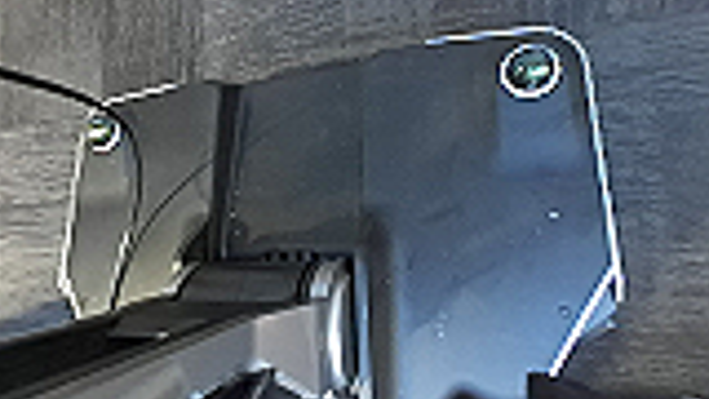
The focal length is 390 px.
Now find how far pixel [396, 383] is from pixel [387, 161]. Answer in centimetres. 22.5 centimeters
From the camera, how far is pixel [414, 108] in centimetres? 42.6 centimeters
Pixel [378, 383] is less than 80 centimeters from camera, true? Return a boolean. true
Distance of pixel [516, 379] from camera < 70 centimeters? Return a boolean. true
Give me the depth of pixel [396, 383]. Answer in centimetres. 37.6 centimeters
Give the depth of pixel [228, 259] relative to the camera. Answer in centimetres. 47.1 centimeters
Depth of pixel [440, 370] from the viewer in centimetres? 36.8 centimeters
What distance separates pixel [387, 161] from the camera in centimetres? 42.2 centimeters
